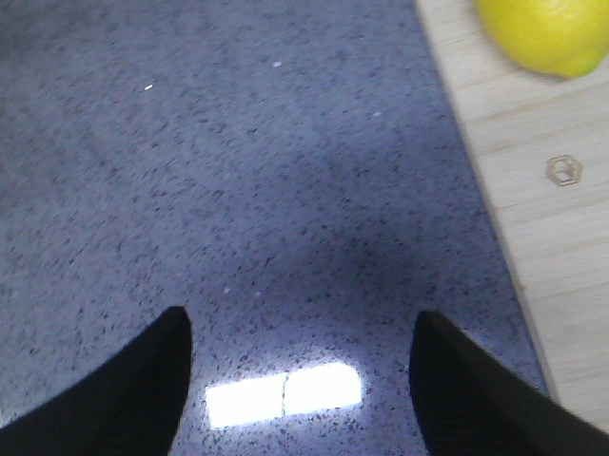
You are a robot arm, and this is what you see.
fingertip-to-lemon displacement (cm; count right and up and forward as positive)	12, 7, 13
